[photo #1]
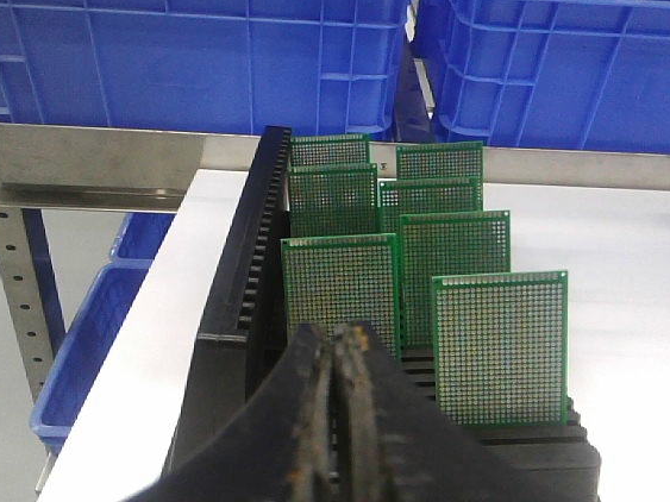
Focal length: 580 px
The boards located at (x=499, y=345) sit 0.274 m from the camera.
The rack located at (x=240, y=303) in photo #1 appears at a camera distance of 0.243 m.
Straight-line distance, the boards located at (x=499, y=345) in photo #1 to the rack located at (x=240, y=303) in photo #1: 0.121 m.
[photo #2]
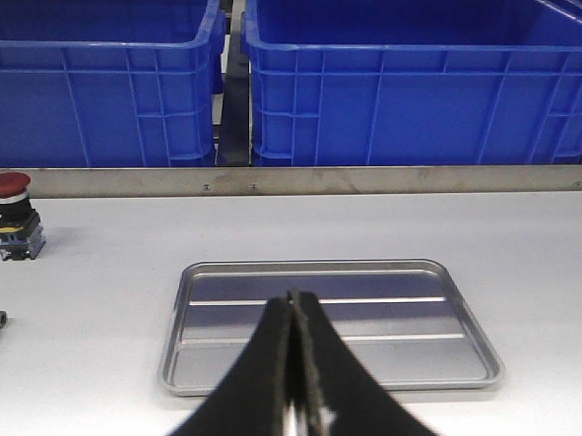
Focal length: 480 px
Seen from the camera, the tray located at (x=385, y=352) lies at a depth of 0.364 m.
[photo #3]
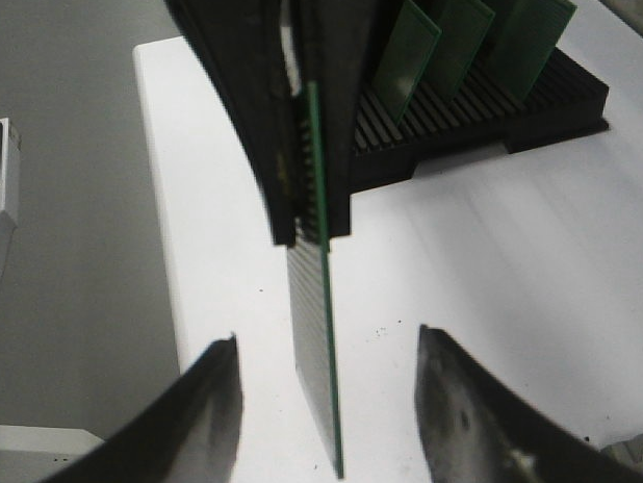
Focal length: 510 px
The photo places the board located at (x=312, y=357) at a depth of 0.139 m.
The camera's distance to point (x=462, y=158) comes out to 0.422 m.
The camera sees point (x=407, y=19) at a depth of 0.384 m.
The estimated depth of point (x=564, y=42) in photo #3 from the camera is 0.511 m.
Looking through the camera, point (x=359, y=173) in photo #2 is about 0.586 m away.
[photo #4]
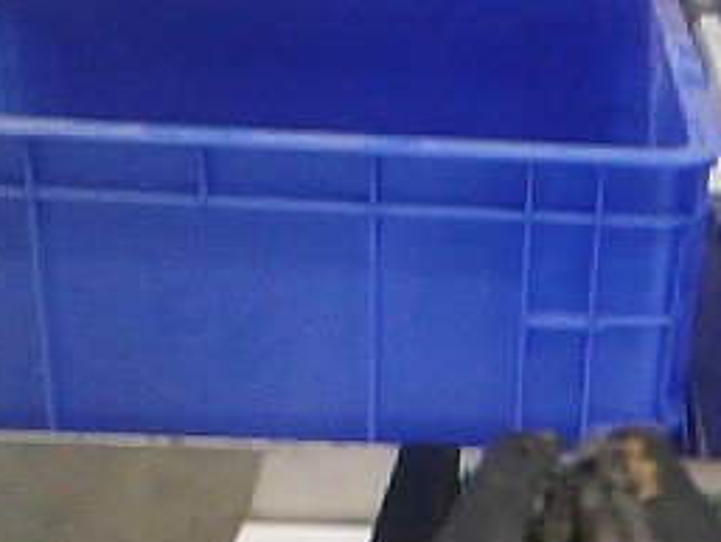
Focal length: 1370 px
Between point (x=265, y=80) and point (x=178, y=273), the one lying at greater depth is point (x=265, y=80).
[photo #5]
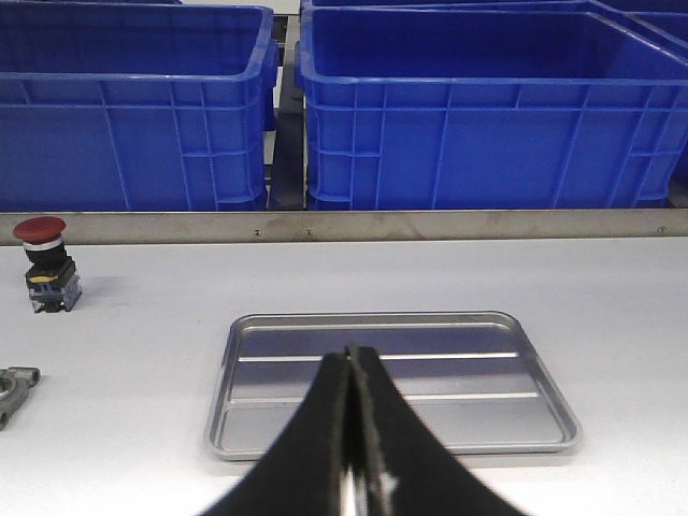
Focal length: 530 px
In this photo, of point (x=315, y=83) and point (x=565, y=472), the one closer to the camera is point (x=565, y=472).
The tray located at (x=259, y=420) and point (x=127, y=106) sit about 0.328 m from each other.
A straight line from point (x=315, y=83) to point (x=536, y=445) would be 0.360 m long.
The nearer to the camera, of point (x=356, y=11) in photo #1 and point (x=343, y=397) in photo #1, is point (x=343, y=397) in photo #1.
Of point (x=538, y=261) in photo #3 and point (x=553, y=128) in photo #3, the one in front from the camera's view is point (x=538, y=261) in photo #3.
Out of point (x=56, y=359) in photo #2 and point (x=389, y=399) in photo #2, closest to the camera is point (x=389, y=399) in photo #2.
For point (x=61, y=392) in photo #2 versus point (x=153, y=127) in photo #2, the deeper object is point (x=153, y=127) in photo #2.
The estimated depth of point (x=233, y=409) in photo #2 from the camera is 0.071 m.
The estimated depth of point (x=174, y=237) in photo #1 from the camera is 0.470 m.
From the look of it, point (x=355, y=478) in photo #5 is 0.095 m from the camera.
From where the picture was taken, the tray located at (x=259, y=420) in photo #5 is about 0.349 m away.
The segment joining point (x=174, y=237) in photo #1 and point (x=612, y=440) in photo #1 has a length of 0.335 m.
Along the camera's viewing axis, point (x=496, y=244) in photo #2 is 0.502 m out.
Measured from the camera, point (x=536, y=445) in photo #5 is 0.331 m away.
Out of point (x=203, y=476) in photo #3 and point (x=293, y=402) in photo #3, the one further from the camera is point (x=293, y=402) in photo #3.
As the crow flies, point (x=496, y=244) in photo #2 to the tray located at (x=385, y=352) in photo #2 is 0.210 m.
